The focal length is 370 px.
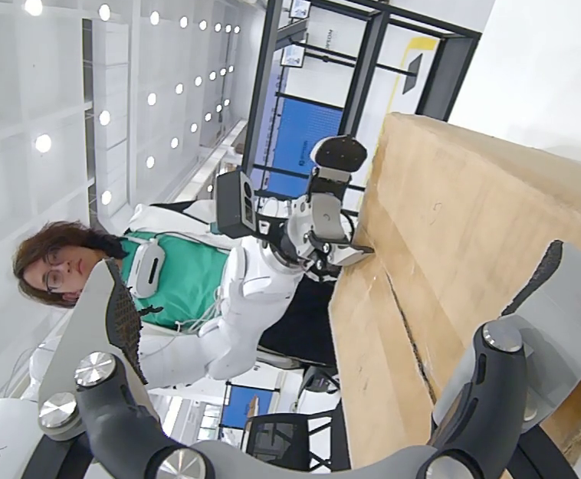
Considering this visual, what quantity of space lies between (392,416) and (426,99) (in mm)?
1504

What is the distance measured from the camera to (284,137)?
10.531 ft

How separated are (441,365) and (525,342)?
10.3 cm

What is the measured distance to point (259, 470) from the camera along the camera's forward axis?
63 mm

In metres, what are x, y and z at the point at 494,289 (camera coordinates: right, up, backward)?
(0.079, -0.021, -0.141)

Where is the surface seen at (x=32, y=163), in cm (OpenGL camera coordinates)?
(-322.3, 91.3, -472.1)

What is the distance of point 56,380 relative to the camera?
87 mm

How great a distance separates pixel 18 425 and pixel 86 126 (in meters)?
5.795

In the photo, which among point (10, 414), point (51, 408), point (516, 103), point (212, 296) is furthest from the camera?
point (212, 296)

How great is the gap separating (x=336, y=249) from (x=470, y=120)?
296 millimetres

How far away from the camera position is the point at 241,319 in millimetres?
594

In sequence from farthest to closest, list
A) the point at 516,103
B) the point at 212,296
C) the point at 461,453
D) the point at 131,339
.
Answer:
the point at 212,296 > the point at 516,103 > the point at 131,339 > the point at 461,453

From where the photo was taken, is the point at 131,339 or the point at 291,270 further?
the point at 291,270

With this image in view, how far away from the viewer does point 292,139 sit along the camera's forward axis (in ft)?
10.561

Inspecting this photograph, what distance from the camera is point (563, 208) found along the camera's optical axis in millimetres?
103

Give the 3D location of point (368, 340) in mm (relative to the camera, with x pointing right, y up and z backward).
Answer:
(56, -84, -293)

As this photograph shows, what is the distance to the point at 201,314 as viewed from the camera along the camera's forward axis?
1.046 meters

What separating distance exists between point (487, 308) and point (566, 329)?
7.1cm

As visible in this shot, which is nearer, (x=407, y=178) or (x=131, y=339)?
(x=131, y=339)

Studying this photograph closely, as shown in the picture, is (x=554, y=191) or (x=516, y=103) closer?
(x=554, y=191)

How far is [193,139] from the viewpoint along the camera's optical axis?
650.2cm

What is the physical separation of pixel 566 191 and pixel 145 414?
13.8cm

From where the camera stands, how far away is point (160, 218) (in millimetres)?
1163
